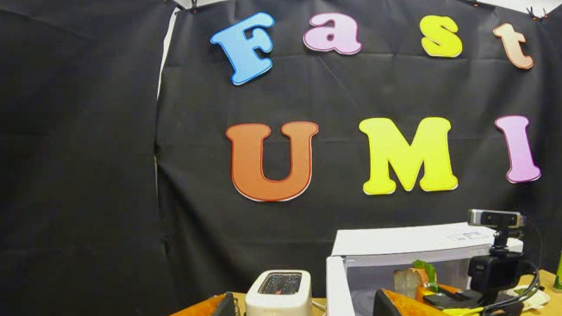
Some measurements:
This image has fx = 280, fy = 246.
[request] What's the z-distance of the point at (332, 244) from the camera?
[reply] 81.7 cm
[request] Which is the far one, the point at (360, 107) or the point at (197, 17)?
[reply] the point at (197, 17)
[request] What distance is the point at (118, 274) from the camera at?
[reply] 66.8 cm
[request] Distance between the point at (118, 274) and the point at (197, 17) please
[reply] 117.3 cm
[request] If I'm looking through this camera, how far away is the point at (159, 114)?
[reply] 94.7 cm
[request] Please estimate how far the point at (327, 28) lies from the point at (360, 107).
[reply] 40.2 cm
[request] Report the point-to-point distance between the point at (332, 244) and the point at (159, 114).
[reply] 80.1 cm
